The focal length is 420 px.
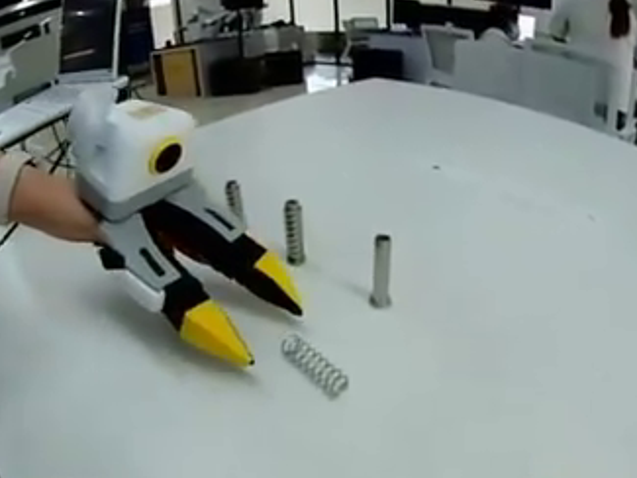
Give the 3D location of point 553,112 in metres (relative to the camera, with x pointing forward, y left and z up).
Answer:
(1.080, -0.703, 0.413)

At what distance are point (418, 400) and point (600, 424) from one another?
0.129 m

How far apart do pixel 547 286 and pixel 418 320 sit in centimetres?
13.5

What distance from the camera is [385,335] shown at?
0.942 feet

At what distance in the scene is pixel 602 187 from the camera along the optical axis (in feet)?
1.774

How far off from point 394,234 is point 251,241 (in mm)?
167

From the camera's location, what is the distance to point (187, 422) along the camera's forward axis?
228 millimetres

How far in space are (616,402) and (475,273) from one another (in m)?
0.166

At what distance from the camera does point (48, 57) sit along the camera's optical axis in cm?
449.5

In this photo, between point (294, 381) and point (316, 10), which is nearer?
point (294, 381)

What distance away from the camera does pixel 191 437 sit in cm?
21.8

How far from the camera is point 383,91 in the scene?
1049mm

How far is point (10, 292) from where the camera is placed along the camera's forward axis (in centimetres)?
36.2

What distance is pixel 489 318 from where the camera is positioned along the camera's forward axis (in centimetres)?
29.8

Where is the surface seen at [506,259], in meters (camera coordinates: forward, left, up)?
(0.368, -0.179, -0.014)

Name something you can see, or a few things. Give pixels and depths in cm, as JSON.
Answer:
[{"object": "bare pin", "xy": [381, 271], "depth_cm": 29.8}, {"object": "spring-covered pin", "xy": [294, 230], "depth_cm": 34.5}, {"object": "spring", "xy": [316, 363], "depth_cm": 25.8}]

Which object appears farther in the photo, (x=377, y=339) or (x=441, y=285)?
(x=441, y=285)
